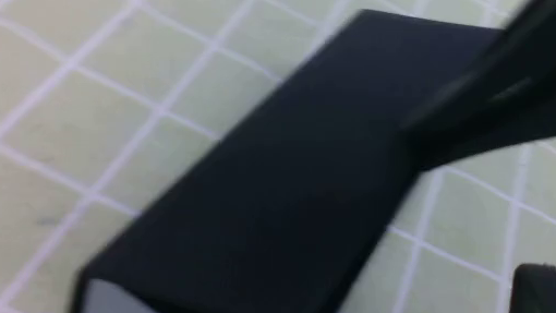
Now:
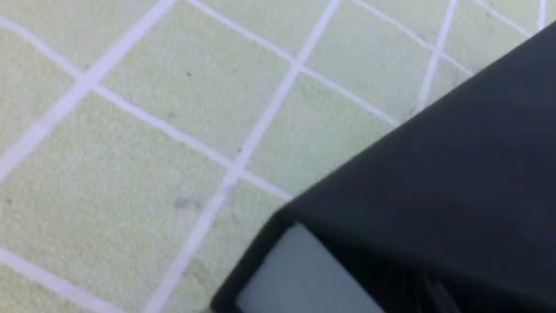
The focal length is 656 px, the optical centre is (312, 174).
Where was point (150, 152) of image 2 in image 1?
[26, 186]
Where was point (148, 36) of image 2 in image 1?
[39, 101]
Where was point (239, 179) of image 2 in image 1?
[92, 201]
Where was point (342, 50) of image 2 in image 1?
[205, 95]
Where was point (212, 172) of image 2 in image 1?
[71, 198]
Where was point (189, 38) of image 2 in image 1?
[72, 99]
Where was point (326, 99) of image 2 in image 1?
[181, 136]
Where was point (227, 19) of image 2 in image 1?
[107, 80]
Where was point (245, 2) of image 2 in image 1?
[126, 66]
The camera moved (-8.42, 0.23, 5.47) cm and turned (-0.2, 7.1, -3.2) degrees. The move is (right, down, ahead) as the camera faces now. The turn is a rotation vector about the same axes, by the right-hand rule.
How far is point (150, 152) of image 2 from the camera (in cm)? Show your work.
In image 1: (26, 186)
Lens distortion: small
Corrected for the turn = (26, 186) rotated by (0.2, -7.1, 3.2) degrees = (-77, 165)
Parallax in x = -77 − 150 = -227 px
Pixels from centre = -77 − 312 = -389 px
Depth = (focal length × move right − pixels from centre × move ahead) / parallax = (656 × (-8.42) − (-389) × 5.47) / (-227) = (-5523.52 − (-2127.83)) / (-227) = -3395.69 / (-227) = 15.0 cm
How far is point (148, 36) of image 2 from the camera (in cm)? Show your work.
In image 1: (39, 101)
Lens distortion: small
Corrected for the turn = (39, 101) rotated by (0.2, -7.1, 3.2) degrees = (-57, 76)
Parallax in x = -57 − 148 = -205 px
Pixels from centre = -57 − 312 = -369 px
Depth = (focal length × move right − pixels from centre × move ahead) / parallax = (656 × (-8.42) − (-369) × 5.47) / (-205) = (-5523.52 − (-2018.43)) / (-205) = -3505.09 / (-205) = 17.1 cm
